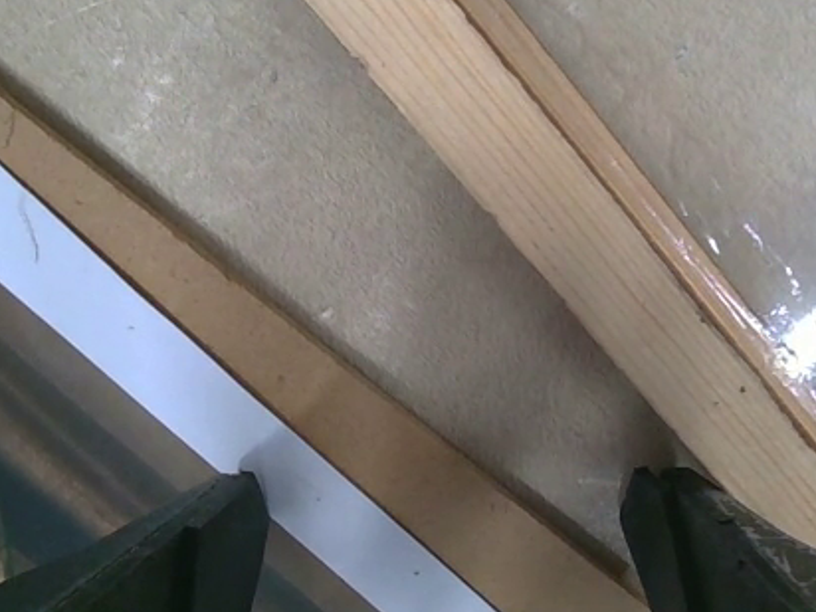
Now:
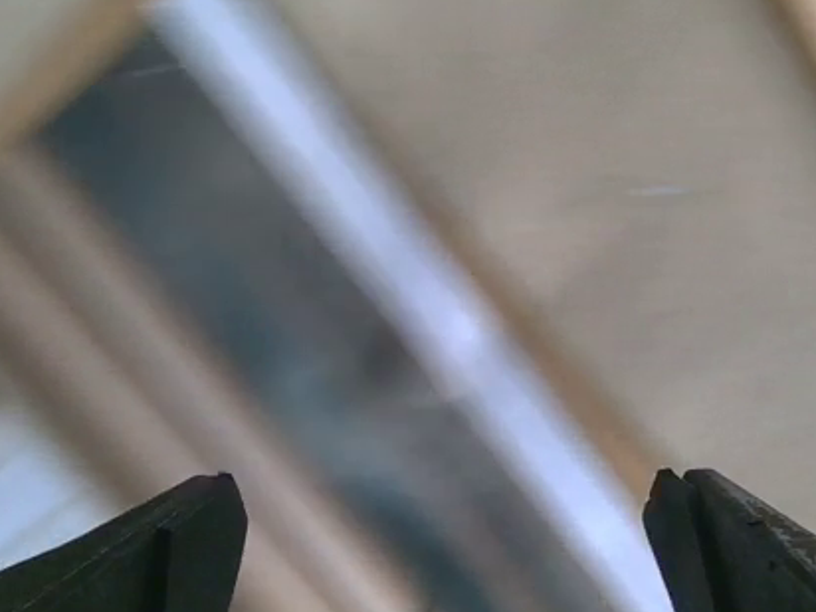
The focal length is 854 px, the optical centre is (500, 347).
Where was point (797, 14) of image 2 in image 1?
out of view
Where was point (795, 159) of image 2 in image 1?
out of view
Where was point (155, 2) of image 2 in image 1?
out of view
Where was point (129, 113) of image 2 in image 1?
out of view
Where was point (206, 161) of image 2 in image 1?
out of view
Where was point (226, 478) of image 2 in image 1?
on the gripper
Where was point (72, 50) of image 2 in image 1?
out of view
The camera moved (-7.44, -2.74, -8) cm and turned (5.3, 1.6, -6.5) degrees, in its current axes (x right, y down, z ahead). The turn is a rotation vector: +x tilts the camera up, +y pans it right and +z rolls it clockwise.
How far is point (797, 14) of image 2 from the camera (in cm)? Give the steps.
Same point in image 1: out of view, so can't triangulate
Estimated depth ≈ 19.2 cm
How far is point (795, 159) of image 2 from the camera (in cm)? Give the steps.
Same point in image 1: out of view, so can't triangulate
Estimated depth ≈ 20.0 cm
